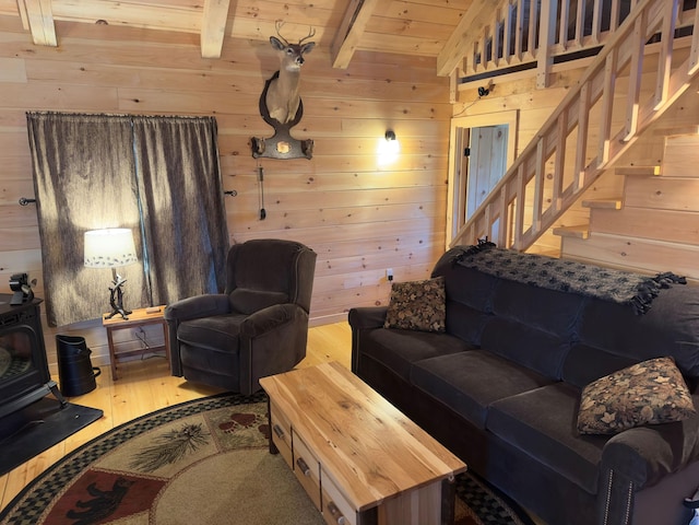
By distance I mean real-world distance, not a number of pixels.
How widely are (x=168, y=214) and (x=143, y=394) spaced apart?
4.34 ft

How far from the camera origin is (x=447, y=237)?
5297 mm

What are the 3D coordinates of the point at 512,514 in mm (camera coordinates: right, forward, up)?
(728, 2283, -1122)

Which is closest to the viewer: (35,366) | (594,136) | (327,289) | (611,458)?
(611,458)

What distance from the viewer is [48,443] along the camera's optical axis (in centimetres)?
284

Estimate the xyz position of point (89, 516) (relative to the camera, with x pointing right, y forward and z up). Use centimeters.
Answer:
(-115, 227, -113)

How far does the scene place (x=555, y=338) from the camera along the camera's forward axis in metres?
2.66

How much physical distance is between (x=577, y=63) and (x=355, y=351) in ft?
8.61

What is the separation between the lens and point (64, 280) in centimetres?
362

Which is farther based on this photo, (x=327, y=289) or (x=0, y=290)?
(x=327, y=289)

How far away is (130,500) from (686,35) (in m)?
4.02

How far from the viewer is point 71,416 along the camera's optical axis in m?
3.13

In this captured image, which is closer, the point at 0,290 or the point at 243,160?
the point at 0,290

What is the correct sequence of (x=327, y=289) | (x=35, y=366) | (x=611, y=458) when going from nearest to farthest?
(x=611, y=458)
(x=35, y=366)
(x=327, y=289)

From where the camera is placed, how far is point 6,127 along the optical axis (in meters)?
3.40

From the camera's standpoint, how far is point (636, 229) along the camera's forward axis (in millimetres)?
2750

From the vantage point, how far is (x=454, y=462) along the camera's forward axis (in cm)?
189

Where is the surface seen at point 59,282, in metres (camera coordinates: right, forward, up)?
(-2.04, 3.60, -0.14)

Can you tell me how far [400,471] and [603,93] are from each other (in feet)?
7.88

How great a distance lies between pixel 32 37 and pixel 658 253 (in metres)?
4.01

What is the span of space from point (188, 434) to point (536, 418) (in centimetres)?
190

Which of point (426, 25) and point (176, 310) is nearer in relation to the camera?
point (176, 310)

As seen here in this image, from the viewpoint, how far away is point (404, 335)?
318cm
